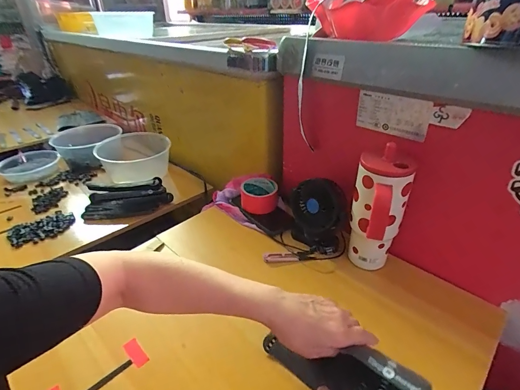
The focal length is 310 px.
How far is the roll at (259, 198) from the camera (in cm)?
72.5
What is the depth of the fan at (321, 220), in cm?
61.9
